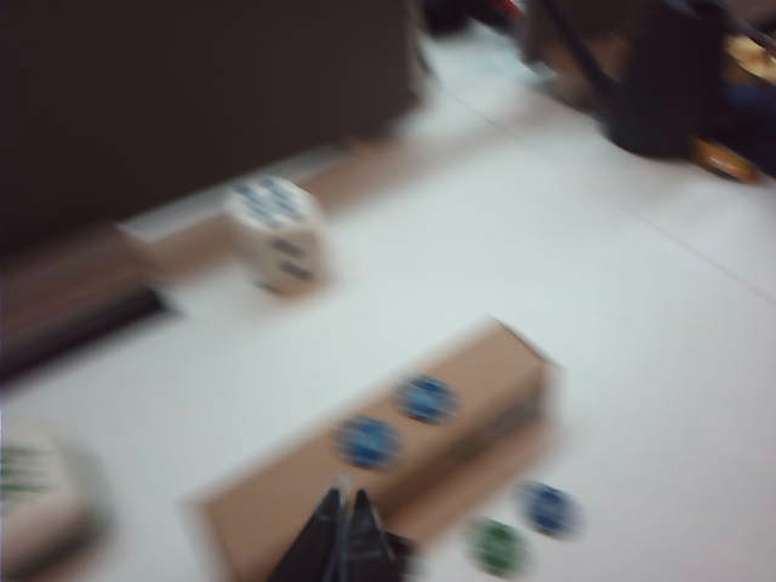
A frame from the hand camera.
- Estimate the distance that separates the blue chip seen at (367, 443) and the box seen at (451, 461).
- Somewhere around 64 millimetres.
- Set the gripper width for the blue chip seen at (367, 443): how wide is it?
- My estimate is 45 millimetres.
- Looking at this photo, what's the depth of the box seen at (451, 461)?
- Roughly 411 millimetres from the viewpoint.
